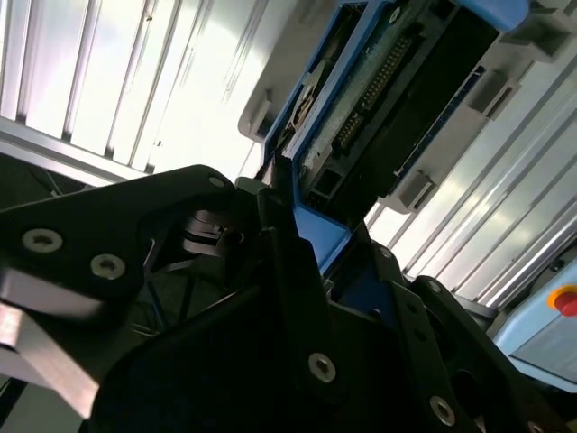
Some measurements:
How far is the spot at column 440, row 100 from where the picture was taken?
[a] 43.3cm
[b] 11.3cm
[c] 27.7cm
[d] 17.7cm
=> b
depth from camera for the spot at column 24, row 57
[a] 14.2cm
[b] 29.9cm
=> b
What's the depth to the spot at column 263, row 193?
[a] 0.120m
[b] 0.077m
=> a
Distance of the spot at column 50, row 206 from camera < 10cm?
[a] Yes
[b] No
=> a
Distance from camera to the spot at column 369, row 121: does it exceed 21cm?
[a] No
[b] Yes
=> a
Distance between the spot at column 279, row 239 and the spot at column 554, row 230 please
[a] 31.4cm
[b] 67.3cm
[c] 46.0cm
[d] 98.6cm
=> c
